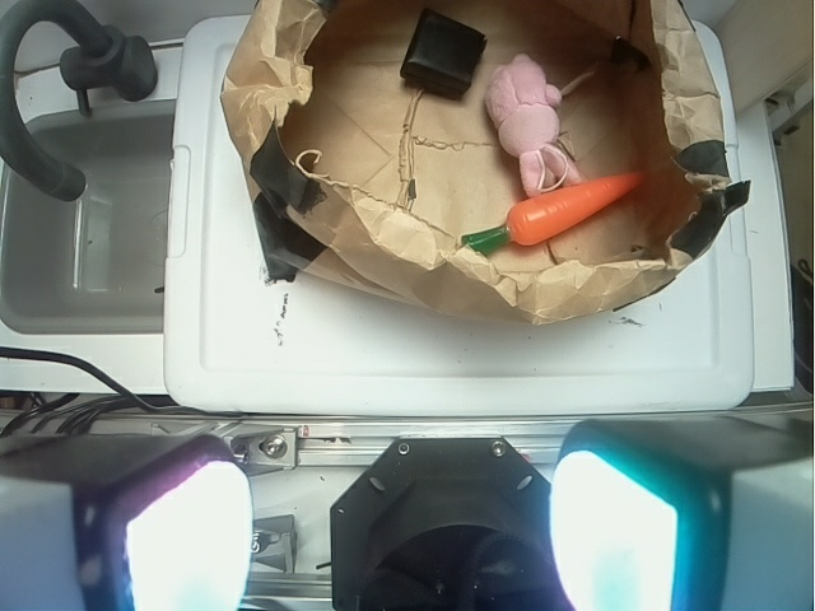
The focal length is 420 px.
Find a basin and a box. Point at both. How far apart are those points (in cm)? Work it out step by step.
Basin: pixel (96, 242), depth: about 30.5 cm
Box: pixel (442, 52), depth: about 28.3 cm
Gap across the image: about 28.7 cm
Depth gap = 30.5 - 28.3 = 2.2 cm
Straight-line distance = sqrt(gap across the image^2 + depth gap^2) = sqrt(28.7^2 + 2.2^2) = 28.8 cm
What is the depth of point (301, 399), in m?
0.282
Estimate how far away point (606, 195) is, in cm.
26.3
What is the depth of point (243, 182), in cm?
29.5
